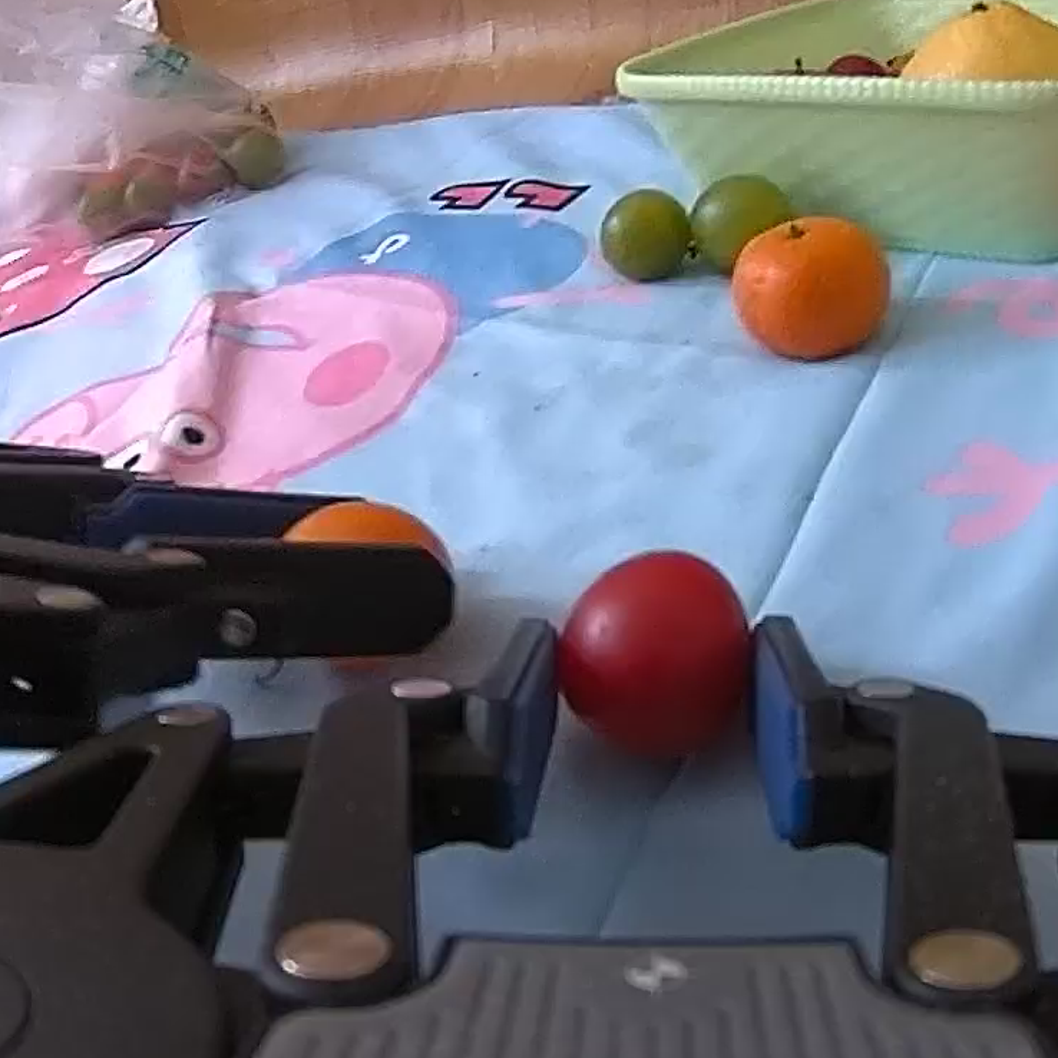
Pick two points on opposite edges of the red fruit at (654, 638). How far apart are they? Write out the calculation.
True size: about 2.9 cm
Edges: (654, 552), (654, 757)
Size in the image = 757 - 552 = 205 px
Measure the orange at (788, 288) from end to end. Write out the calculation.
True size: about 3.8 cm
Edges: (731, 288), (889, 288)
Size in the image = 889 - 731 = 158 px
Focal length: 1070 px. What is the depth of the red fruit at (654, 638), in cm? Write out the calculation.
Distance = focal length * true size / size in the image = 1070 * 2.9 / 205 = 15.1 cm
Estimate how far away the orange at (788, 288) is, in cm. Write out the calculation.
Distance = focal length * true size / size in the image = 1070 * 3.8 / 158 = 25.7 cm
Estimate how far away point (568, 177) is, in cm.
43.7
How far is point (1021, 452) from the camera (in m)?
0.209
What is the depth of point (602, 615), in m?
0.143
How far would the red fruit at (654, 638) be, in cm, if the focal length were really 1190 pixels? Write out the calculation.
Distance = focal length * true size / size in the image = 1190 * 2.9 / 205 = 16.8 cm
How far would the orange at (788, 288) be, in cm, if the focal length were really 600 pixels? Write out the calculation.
Distance = focal length * true size / size in the image = 600 * 3.8 / 158 = 14.4 cm
